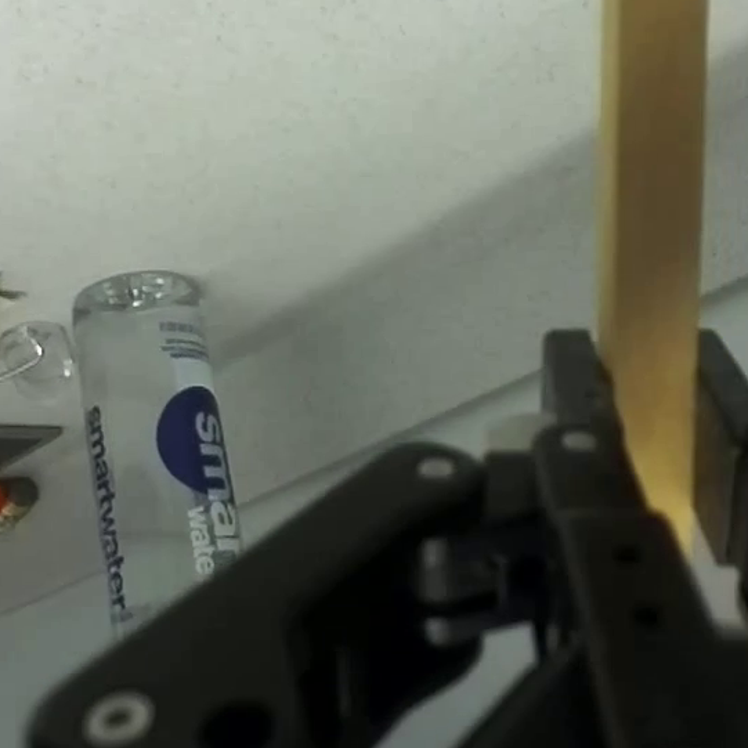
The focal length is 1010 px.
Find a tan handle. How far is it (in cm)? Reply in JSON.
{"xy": [657, 72], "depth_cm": 13.9}
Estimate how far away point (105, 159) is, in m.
0.480
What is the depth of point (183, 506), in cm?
55.7
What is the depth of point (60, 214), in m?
0.516
